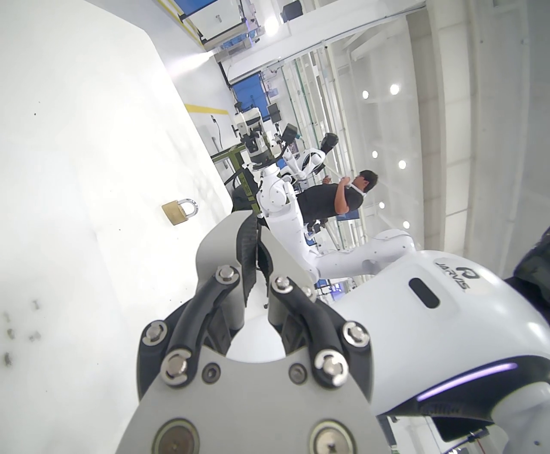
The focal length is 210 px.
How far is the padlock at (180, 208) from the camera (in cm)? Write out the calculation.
True size ≈ 4.2 cm
Endpoints: (177, 200), (185, 221)
Apparent size = √((185 − 177)² + (221 − 200)²) = 22 px
Depth = focal length × true size / apparent size = 210 × 4.2 / 22 = 40.1 cm
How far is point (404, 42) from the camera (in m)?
2.845
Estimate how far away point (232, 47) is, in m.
4.197
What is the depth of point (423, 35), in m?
2.503
